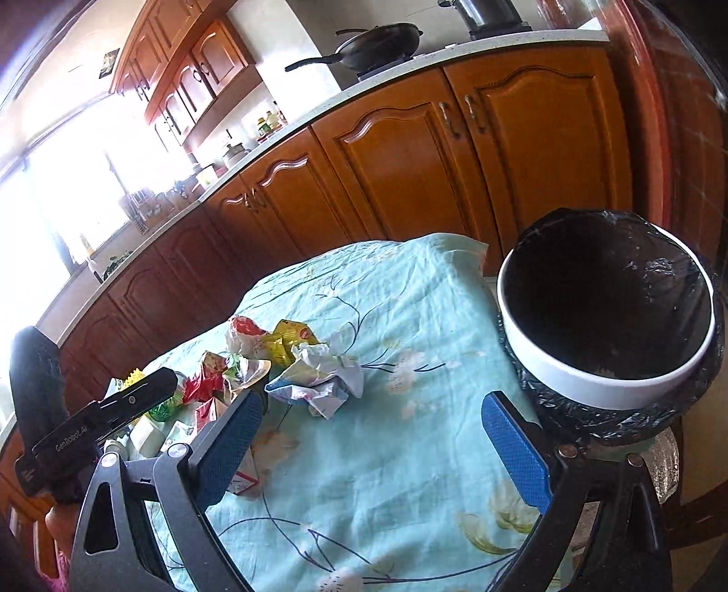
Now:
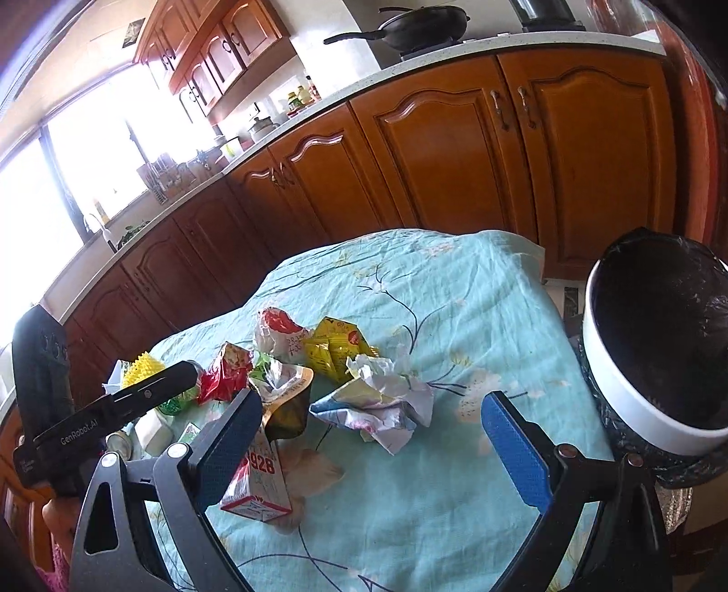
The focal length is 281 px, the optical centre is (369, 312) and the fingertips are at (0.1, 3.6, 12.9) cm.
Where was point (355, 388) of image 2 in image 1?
[297, 368]
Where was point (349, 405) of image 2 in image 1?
[294, 382]
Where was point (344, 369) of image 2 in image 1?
[293, 357]
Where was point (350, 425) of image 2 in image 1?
[294, 397]
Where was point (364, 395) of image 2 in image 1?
[304, 373]
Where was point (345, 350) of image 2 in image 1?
[294, 342]
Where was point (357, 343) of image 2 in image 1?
[307, 338]
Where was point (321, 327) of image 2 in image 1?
[278, 327]
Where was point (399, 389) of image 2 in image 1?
[332, 366]
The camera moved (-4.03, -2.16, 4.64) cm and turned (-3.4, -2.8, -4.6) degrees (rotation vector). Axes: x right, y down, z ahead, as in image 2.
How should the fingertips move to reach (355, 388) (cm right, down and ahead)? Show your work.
Same point in image 1: (297, 368)
Lens distortion: small
Without the rotation = (297, 368) rotated by (3.4, 2.8, 4.6) degrees = (309, 345)
Shift in x = 309 - 355 = -46 px
Pixels from centre = 309 - 369 = -60 px
Depth = (focal length * move right - pixels from centre * move ahead) / shift = (281 * (-4.03) - (-60) * 4.64) / (-46) = (-1132.43 - (-278.4)) / (-46) = -854.03 / (-46) = 18.6 cm
Right of the camera = (x - centre x) * depth / focal length = (355 - 369) * 18.6 / 281 = -0.9 cm
Down from the camera = (y - centre y) * depth / focal length = (388 - 312) * 18.6 / 281 = 5.0 cm
From the fingertips = (right, down, depth) - fingertips = (-0.9, 5.0, 18.6) - (0.1, 3.6, 12.9) = (-1.0, 1.4, 5.7) cm
Is that point where the fingertips would close? no
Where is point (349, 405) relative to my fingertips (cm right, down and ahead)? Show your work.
Same point in image 1: (294, 382)
Lens distortion: small
Without the rotation = (294, 382) rotated by (3.4, 2.8, 4.6) degrees = (305, 358)
Shift in y = 358 - 405 = -47 px
Pixels from centre = 358 - 312 = 46 px
Depth = (focal length * move down - pixels from centre * move ahead) / shift = (281 * (-2.16) - 46 * 4.64) / (-47) = (-606.96 - 213.44) / (-47) = -820.4 / (-47) = 17.5 cm
Right of the camera ≈ -1.3 cm
Down from the camera ≈ 6.0 cm
From the fingertips = (right, down, depth) - fingertips = (-1.3, 6.0, 17.5) - (0.1, 3.6, 12.9) = (-1.4, 2.4, 4.6) cm
Is that point where the fingertips would close? no
